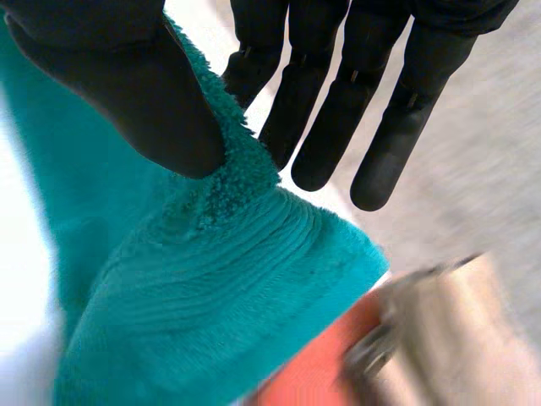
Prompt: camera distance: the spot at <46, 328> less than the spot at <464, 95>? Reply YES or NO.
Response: YES

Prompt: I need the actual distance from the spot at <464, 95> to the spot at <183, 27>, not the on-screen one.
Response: 49.8 centimeters

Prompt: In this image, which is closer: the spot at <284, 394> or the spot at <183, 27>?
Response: The spot at <284, 394>

